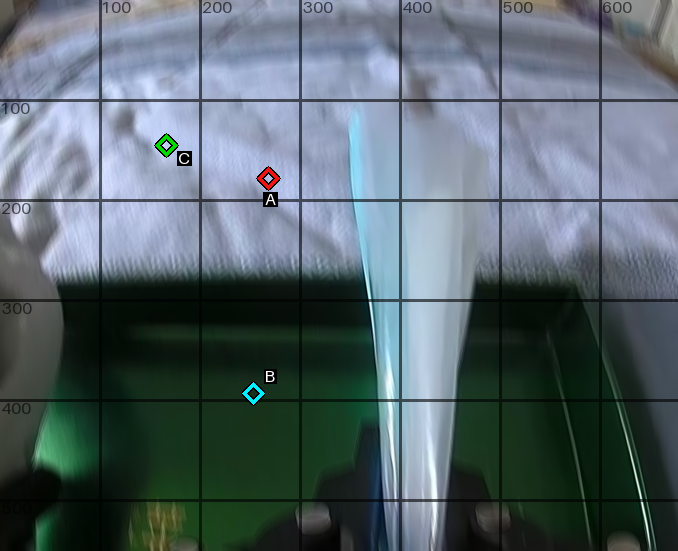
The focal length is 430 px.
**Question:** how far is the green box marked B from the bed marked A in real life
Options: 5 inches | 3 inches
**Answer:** 5 inches

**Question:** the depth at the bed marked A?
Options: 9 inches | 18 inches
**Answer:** 9 inches

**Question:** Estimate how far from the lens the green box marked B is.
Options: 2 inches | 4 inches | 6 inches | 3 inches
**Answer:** 6 inches

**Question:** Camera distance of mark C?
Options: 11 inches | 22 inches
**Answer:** 11 inches

